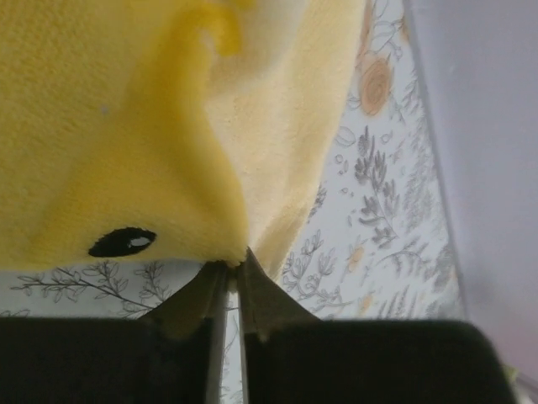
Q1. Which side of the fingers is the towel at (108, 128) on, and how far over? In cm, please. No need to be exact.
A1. About 4 cm left, I think.

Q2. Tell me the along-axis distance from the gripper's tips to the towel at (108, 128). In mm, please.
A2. About 5 mm.

